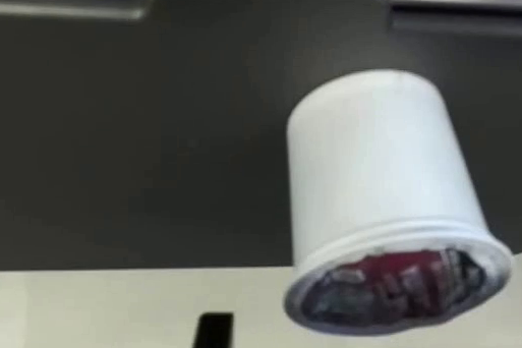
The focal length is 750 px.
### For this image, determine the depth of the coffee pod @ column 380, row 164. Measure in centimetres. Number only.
14.8

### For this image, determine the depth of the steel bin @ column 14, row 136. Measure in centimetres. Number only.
16.8

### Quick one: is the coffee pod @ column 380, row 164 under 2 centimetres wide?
no

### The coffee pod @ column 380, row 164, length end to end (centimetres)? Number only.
5.8

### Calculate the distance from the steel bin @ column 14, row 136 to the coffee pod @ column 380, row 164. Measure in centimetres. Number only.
8.2

